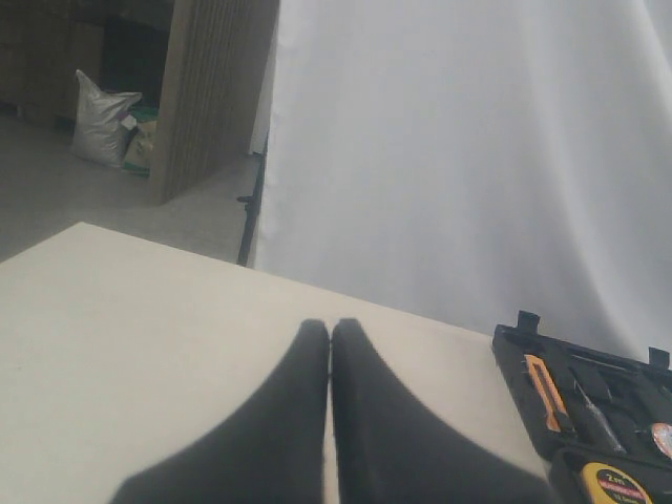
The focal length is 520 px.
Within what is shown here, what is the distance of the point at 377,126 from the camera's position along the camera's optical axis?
762mm

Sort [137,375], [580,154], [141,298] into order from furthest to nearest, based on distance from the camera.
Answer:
1. [580,154]
2. [141,298]
3. [137,375]

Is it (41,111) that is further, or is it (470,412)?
(41,111)

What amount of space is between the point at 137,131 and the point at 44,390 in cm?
238.9

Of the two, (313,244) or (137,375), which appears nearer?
(137,375)

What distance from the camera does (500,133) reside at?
73.0cm

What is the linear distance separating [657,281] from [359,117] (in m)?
0.47

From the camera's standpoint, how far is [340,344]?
0.10 meters

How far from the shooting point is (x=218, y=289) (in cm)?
60.3

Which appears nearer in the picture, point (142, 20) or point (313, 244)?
point (313, 244)

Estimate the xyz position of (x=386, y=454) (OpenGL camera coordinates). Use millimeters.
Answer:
(6, -28, -63)

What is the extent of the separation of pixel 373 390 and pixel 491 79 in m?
0.70

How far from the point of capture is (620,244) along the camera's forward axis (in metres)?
0.72

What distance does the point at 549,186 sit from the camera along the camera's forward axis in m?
0.73

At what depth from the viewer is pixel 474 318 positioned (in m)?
0.84

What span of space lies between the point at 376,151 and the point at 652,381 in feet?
1.48

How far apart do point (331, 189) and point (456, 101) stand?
22.6cm

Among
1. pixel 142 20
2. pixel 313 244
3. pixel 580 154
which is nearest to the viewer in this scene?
pixel 580 154

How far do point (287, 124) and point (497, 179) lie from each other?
1.048ft

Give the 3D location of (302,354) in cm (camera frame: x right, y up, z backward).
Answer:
(-0.6, -2.4, -10.0)

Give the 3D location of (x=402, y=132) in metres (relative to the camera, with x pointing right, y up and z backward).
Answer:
(0.101, 0.141, -0.758)

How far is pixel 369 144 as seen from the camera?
2.536ft

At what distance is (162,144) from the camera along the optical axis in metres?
2.21
